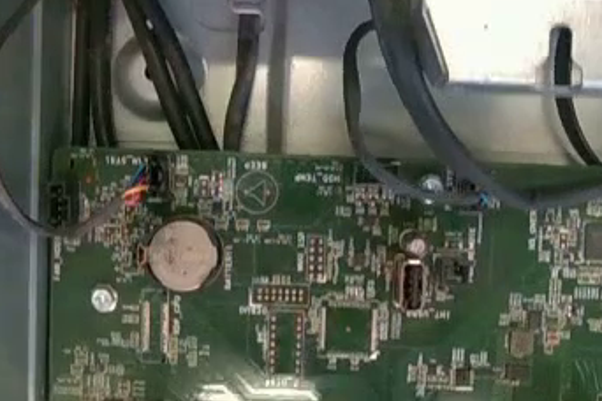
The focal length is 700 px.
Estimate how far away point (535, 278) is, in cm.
20.6
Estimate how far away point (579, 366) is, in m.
0.21
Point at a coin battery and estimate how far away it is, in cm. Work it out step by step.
Pixel: (183, 254)
Edges: (157, 280), (207, 231)
Size in pixels = √((207 - 157)² + (280 - 231)²) = 70 px
Real size ≈ 2.0 cm
Depth = focal length · real size / size in pixels = 700 · 2.0 / 70 = 20.0 cm
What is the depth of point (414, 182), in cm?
20.4
